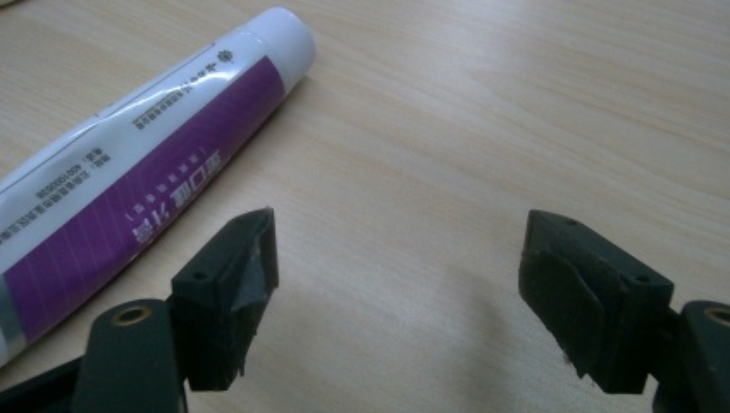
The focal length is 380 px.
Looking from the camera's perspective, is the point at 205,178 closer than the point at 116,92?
Yes

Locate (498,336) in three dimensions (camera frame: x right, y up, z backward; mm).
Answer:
(41, -40, -115)

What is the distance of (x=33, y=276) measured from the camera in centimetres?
9.5

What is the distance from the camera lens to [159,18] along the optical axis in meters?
0.180

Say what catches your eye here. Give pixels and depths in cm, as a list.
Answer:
- tube [147,162]: 11.3 cm

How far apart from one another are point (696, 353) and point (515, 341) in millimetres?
64

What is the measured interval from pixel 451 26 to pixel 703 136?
11.9 cm

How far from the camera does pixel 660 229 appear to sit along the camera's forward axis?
0.442ft

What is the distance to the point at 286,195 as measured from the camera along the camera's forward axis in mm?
136

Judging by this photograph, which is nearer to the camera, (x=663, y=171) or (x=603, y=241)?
(x=603, y=241)

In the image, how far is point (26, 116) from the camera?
14.8 cm

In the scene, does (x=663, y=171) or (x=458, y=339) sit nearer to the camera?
(x=458, y=339)

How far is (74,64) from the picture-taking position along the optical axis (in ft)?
0.535

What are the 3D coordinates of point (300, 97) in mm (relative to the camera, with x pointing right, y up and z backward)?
(-27, 46, -159)

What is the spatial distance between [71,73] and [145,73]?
3.1cm

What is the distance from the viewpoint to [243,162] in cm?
14.2

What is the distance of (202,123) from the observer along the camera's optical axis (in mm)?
121

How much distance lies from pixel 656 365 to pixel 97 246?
13.4 centimetres
